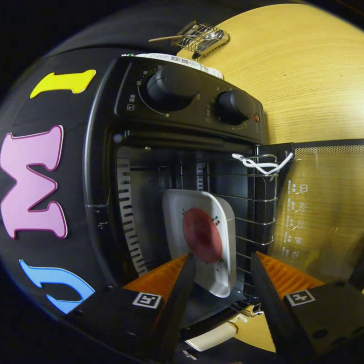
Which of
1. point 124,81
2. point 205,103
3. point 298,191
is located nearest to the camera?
point 124,81

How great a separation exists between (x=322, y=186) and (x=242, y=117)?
0.118 metres

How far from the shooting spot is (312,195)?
0.452ft

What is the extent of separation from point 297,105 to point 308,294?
0.216m

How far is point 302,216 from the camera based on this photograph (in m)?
0.148

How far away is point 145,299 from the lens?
6.4 cm

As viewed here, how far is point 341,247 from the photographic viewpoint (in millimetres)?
102

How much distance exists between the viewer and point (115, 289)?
7.1cm

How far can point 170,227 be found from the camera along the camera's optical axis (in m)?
0.248

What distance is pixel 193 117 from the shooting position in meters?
0.113

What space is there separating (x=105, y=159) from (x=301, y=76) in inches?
9.31

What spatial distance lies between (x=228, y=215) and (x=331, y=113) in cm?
17.5

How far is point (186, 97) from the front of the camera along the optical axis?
0.095 metres

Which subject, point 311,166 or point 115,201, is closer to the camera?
point 115,201

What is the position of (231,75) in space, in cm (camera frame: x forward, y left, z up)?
(22.6, -7.0, 21.8)

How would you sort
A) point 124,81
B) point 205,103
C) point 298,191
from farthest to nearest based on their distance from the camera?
1. point 298,191
2. point 205,103
3. point 124,81

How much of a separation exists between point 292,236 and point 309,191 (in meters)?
0.069

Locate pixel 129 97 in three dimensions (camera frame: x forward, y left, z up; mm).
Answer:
(88, 37, 59)

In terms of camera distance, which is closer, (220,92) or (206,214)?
(220,92)

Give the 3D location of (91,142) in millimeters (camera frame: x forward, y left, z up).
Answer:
(82, 53, 25)

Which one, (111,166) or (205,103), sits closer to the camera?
(111,166)

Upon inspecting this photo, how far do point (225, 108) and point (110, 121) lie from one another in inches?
3.59

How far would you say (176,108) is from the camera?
10.3 cm
